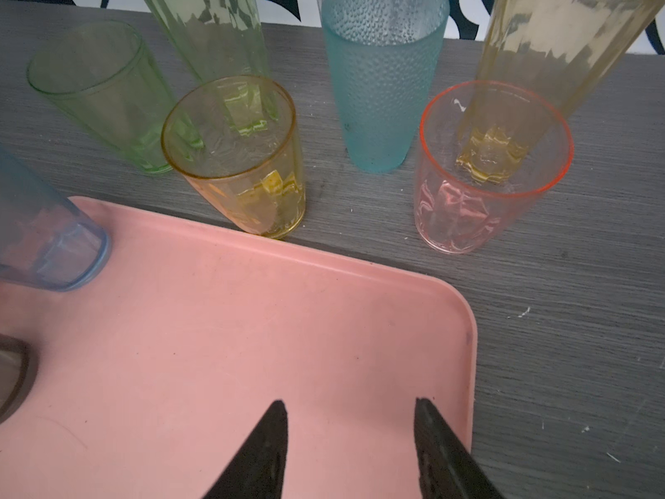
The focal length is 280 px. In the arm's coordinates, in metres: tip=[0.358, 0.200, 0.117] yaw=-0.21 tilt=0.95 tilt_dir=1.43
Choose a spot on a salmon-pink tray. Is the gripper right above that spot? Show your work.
Salmon-pink tray: pixel (217, 321)
Where the gripper would land: (364, 408)
Error right in the image ≈ -0.111 m
Error up in the image ≈ 0.055 m
Image right, in the arm's axes = (cos(yaw), sin(yaw)) = (cos(-0.21), sin(-0.21)) = (0.978, -0.208)
Image up, in the arm's axes = (-sin(yaw), cos(yaw)) = (0.208, 0.978)
Move = error right × image right + error up × image up = -0.111 × (0.978, -0.208) + 0.055 × (0.208, 0.978) = (-0.097, 0.077) m
New position = tip + move = (0.358, 0.200) + (-0.097, 0.077) = (0.261, 0.277) m
Distance to move = √((-0.097)² + 0.077²) = 0.124 m
Lined up (within 0.02 m)? 0.124 ≥ 0.02, so no
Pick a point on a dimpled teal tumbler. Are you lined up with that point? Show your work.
Dimpled teal tumbler: pixel (375, 113)
Where the gripper would land: (364, 408)
Error right in the image ≈ 0.015 m
Error up in the image ≈ 0.176 m
Image right, in the arm's axes = (cos(yaw), sin(yaw)) = (cos(-0.21), sin(-0.21)) = (0.978, -0.208)
Image up, in the arm's axes = (-sin(yaw), cos(yaw)) = (0.208, 0.978)
Move = error right × image right + error up × image up = 0.015 × (0.978, -0.208) + 0.176 × (0.208, 0.978) = (0.051, 0.169) m
New position = tip + move = (0.358, 0.200) + (0.051, 0.169) = (0.409, 0.369) m
Distance to move = √(0.051² + 0.169²) = 0.177 m
Lined up (within 0.02 m)? 0.177 ≥ 0.02, so no
